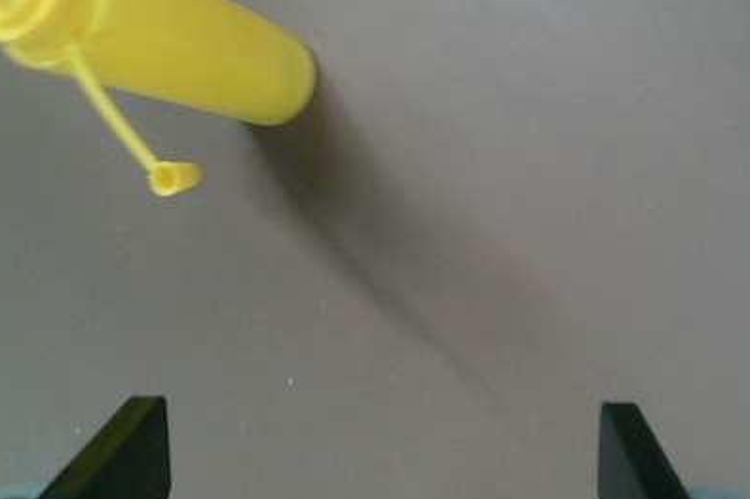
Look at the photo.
If the camera swivels sideways, in which direction, left or right, does the yellow squeeze bottle located at (75, 4) get centred before it is lost? left
Would a gripper entering from the right border of the photo reach the yellow squeeze bottle located at (75, 4) sooner than one entering from the left border? no
